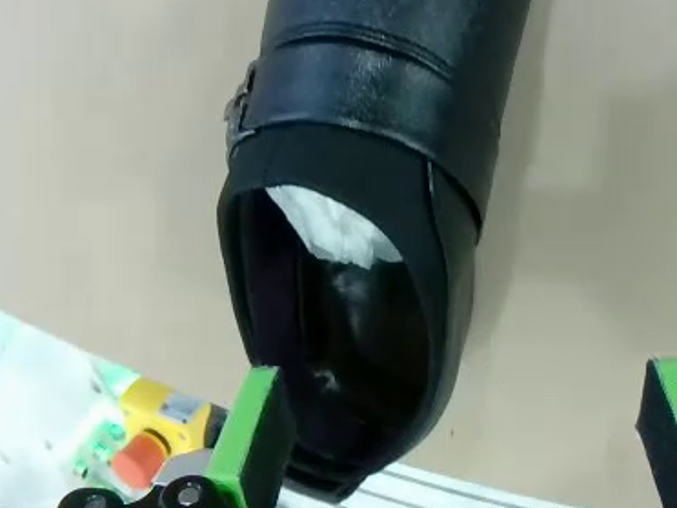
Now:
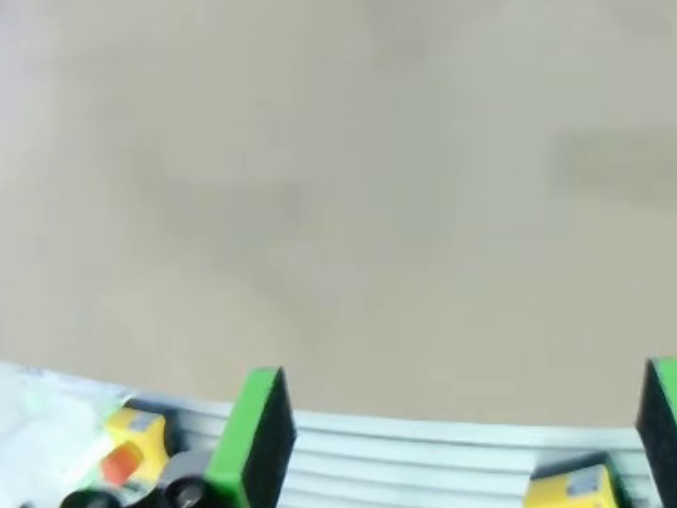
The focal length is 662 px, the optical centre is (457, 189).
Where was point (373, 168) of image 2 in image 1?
out of view
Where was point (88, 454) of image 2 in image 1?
[80, 422]
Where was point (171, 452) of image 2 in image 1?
[204, 449]
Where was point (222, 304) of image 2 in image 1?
[531, 358]
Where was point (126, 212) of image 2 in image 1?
hidden
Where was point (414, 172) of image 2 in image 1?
out of view
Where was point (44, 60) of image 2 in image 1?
out of view
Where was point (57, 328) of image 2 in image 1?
[134, 303]
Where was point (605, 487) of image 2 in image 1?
out of view
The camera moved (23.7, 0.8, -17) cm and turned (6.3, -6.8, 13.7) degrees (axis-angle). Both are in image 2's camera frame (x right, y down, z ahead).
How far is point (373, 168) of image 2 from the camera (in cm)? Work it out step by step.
Same point in image 1: out of view, so can't triangulate
Estimated depth ≈ 35.8 cm
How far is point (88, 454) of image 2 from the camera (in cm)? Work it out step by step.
Same point in image 1: (80, 422)
Lens distortion: too large to triangulate
Estimated depth ≈ 67.3 cm
